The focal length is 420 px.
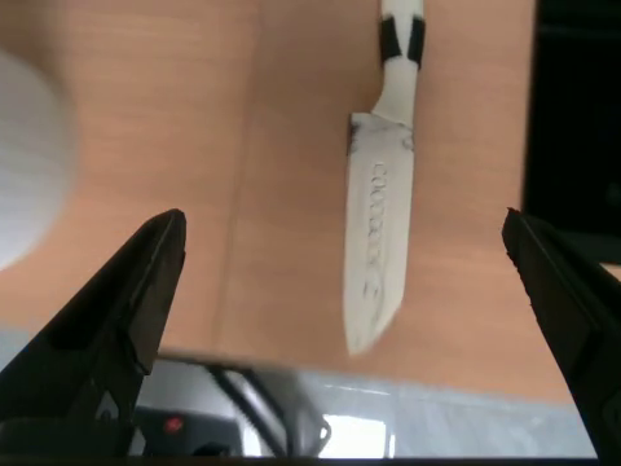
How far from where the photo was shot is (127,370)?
8.6 centimetres

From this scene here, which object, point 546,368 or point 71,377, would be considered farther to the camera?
point 546,368

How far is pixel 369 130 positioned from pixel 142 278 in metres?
0.190

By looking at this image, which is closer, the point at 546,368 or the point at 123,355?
the point at 123,355

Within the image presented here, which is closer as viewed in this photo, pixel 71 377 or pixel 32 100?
pixel 71 377

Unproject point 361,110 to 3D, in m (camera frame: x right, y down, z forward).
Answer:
(0.032, -0.076, 0.263)

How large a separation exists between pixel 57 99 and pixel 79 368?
274 mm

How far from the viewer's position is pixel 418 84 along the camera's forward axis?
26.2 centimetres

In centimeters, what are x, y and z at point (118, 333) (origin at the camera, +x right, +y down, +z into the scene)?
(-3.7, 1.9, 8.2)

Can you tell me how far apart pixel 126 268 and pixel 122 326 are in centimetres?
1.7

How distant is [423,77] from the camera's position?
0.262 m

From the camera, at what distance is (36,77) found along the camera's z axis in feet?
0.920

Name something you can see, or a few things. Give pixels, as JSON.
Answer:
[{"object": "blade", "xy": [375, 240]}]

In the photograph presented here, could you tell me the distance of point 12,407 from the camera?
64 millimetres

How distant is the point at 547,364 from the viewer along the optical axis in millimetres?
247

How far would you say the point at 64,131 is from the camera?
0.283 m

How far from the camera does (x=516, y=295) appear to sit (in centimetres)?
25.4

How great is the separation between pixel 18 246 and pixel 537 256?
12.40 inches
